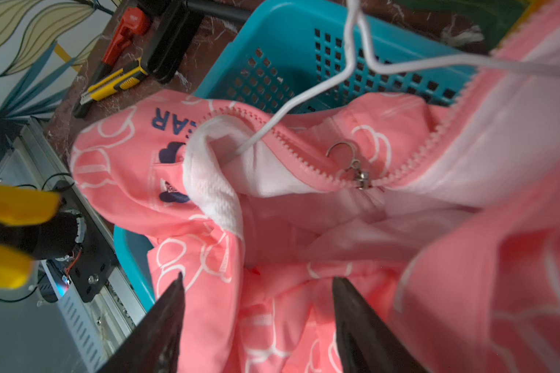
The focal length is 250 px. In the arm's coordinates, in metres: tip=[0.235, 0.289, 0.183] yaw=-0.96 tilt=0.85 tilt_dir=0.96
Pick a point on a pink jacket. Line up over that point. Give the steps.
Pink jacket: pixel (331, 238)
Spot straight below the gripper: (288, 275)
Offset right in the picture ~ 0.019 m
Offset up in the picture ~ 0.018 m
Picture right, in the arm's axes = (cos(yaw), sin(yaw)) = (cos(-0.96), sin(-0.96)) = (0.574, -0.819)
Picture up, in the arm's axes = (-sin(yaw), cos(yaw)) = (0.819, 0.574)
Move = offset right * picture right + offset up * picture up = 0.019 * (0.574, -0.819) + 0.018 * (0.819, 0.574) = (0.026, -0.005) m
Goal = tip + move = (0.235, 0.289) + (0.026, -0.005) = (0.261, 0.284) m
Distance to move = sqrt(0.026**2 + (-0.005)**2) = 0.026 m
Lined up to begin with (within 0.02 m)? 0.026 >= 0.02, so no
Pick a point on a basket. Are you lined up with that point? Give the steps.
Basket: pixel (284, 29)
Spot straight below the gripper: (288, 275)
Offset right in the picture ~ -0.007 m
Offset up in the picture ~ 0.187 m
Picture right, in the arm's axes = (cos(yaw), sin(yaw)) = (cos(-0.96), sin(-0.96)) = (0.574, -0.819)
Picture up, in the arm's axes = (-sin(yaw), cos(yaw)) = (0.819, 0.574)
Move = offset right * picture right + offset up * picture up = -0.007 * (0.574, -0.819) + 0.187 * (0.819, 0.574) = (0.149, 0.113) m
Goal = tip + move = (0.235, 0.289) + (0.149, 0.113) = (0.384, 0.402) m
Distance to move = sqrt(0.149**2 + 0.113**2) = 0.187 m
Lined up (within 0.02 m)? 0.187 >= 0.02, so no
